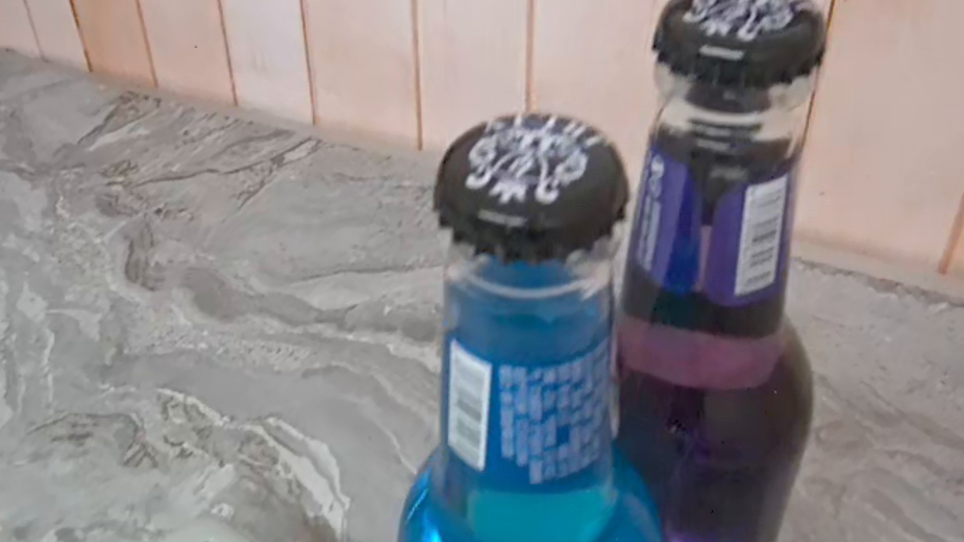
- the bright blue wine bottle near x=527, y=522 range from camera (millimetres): 161
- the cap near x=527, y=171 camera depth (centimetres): 13.5
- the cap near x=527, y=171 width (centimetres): 2.7
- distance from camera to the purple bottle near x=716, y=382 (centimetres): 19.3
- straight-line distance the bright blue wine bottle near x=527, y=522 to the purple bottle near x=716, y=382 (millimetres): 57
